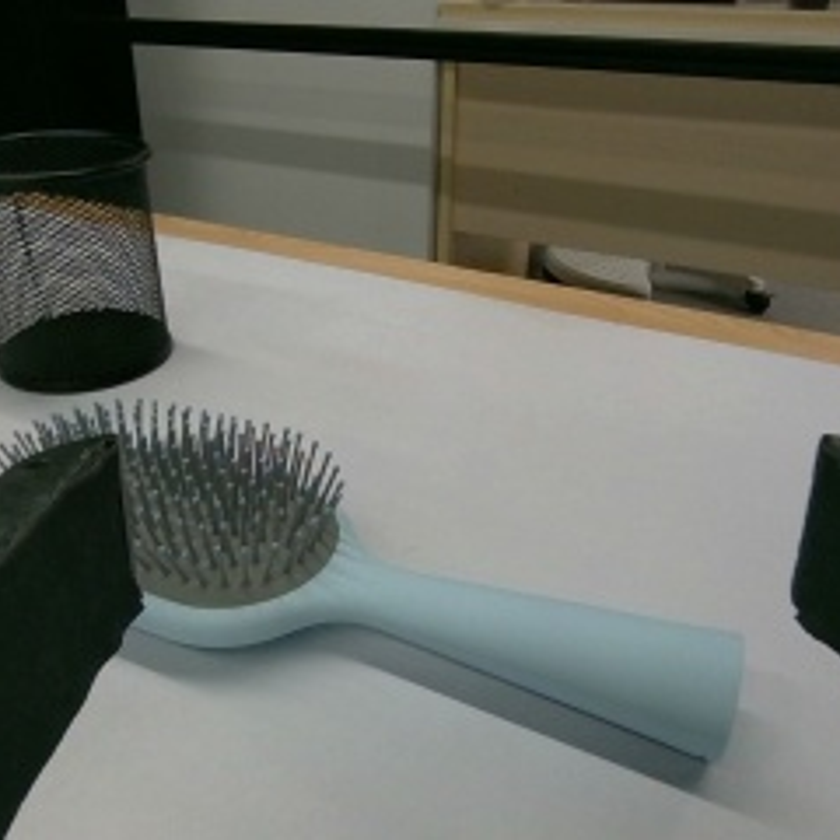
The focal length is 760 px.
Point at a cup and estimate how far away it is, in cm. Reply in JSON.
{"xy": [47, 187], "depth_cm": 29.7}
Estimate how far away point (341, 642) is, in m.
0.218
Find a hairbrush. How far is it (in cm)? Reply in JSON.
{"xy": [257, 568], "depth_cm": 20.9}
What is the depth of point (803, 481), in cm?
28.8
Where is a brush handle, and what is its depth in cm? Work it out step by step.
Location: (638, 670)
Edge pixels: (330, 566), (735, 701)
Span in pixels = √((735 - 330)² + (701 - 566)²) = 427 px
Physical span ≈ 10.7 cm
Depth = focal length · physical span / span in pixels = 760 · 10.7 / 427 = 19.0 cm
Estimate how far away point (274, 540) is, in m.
0.214
